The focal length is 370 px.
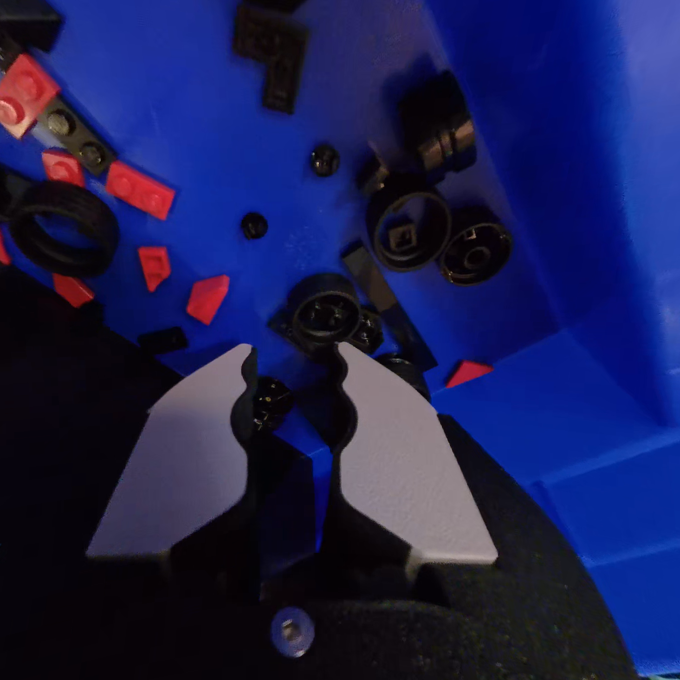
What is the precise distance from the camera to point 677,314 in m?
0.092

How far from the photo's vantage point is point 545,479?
0.438ft

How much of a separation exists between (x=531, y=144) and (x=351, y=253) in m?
0.052

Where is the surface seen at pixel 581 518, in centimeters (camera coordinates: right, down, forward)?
(7.5, 5.8, 12.3)

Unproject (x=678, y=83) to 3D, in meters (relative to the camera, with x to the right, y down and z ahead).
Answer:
(0.046, -0.034, 0.061)

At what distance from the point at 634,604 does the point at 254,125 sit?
0.538 ft

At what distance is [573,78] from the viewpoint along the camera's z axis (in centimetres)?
6.6

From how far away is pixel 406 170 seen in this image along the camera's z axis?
0.111 m

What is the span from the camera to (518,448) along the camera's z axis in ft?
0.469

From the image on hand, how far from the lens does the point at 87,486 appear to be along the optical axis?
66 mm

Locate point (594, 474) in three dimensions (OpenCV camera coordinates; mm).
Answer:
(81, 45, 128)

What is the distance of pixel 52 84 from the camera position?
83mm

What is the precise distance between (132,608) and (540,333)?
0.159m

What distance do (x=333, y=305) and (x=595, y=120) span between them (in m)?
0.077

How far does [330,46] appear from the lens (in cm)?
9.2

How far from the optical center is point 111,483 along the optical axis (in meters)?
0.067
